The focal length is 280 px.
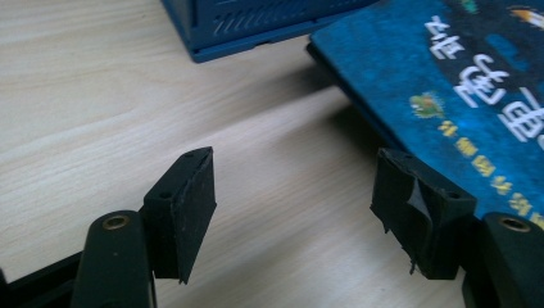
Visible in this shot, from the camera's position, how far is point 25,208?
4.30 inches

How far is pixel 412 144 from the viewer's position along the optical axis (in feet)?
0.313

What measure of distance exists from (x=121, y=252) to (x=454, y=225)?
7.5cm

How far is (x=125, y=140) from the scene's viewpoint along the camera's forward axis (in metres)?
0.129

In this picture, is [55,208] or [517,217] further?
[55,208]

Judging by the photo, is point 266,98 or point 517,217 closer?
point 517,217

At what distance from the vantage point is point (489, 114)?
116mm

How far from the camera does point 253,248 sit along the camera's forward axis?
4.70 inches

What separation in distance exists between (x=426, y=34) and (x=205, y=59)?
4.44 inches

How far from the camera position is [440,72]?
4.75 inches

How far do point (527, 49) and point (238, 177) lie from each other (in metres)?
0.149

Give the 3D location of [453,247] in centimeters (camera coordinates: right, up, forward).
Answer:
(4.6, -2.4, 6.9)

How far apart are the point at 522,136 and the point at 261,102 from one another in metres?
0.118

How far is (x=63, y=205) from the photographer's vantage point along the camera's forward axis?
0.112m

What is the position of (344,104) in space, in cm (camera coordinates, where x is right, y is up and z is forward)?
(4.4, 2.9, 16.5)

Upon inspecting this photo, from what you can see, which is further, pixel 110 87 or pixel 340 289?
pixel 110 87

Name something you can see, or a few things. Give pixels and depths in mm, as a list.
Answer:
- blue picture book (448, 82): 119 mm

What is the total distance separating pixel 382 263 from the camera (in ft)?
0.419
